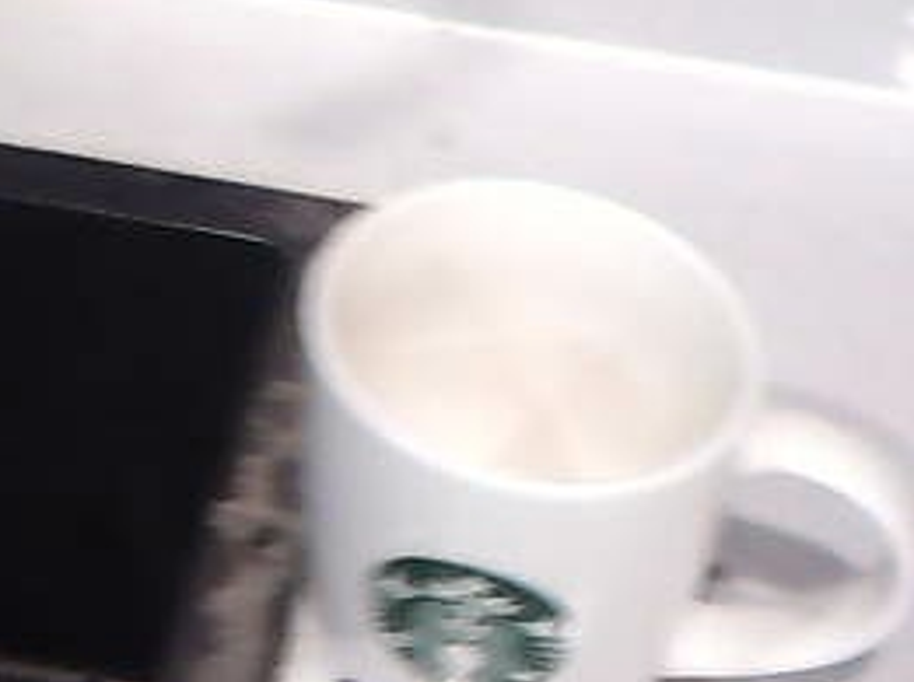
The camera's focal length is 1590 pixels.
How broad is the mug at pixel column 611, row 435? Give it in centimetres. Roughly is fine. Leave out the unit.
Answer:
10
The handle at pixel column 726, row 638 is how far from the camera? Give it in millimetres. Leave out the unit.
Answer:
336
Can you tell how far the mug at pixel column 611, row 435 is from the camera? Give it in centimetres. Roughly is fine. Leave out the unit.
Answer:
33
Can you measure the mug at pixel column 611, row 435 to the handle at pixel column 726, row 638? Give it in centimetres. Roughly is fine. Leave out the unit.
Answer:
5
